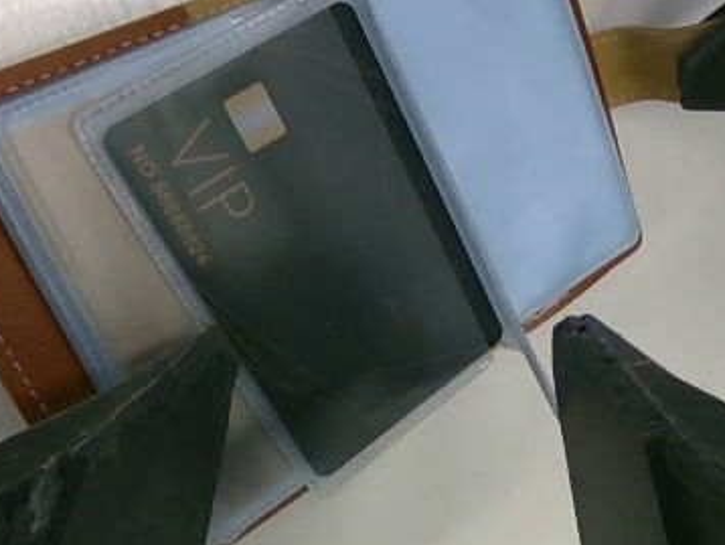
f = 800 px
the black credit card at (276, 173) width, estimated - 5 cm
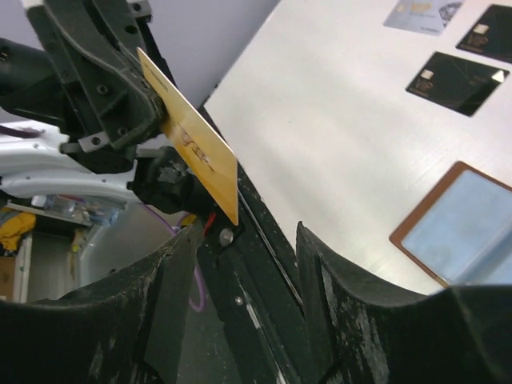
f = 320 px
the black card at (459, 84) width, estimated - 6 cm
